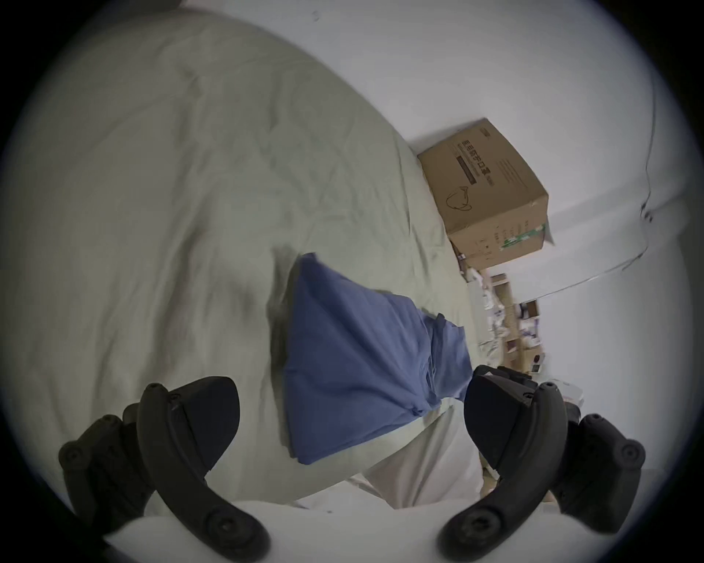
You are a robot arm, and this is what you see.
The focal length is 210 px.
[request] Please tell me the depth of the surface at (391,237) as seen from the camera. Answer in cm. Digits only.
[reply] 32.5
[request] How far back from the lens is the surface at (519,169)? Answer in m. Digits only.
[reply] 0.641
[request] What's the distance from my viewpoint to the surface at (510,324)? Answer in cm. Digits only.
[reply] 140.7
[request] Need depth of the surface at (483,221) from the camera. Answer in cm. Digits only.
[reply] 74.2
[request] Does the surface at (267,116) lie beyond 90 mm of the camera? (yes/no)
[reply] Yes.
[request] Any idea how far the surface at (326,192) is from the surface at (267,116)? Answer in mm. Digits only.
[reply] 133
